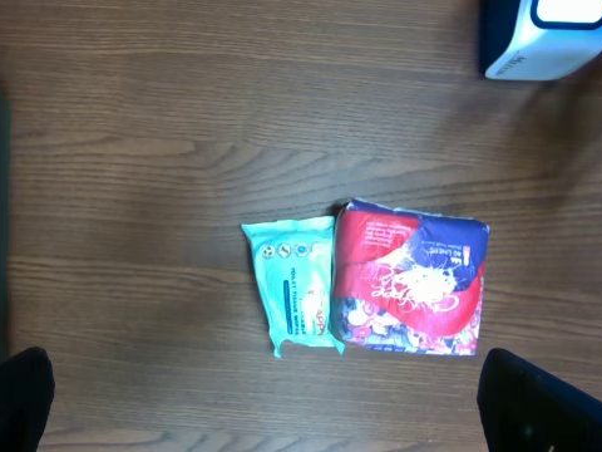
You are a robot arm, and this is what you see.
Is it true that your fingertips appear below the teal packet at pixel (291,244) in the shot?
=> yes
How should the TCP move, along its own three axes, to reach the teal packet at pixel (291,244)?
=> right: 1.2 in; down: 4.2 in; forward: 10.3 in
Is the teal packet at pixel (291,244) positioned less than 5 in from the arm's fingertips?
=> no
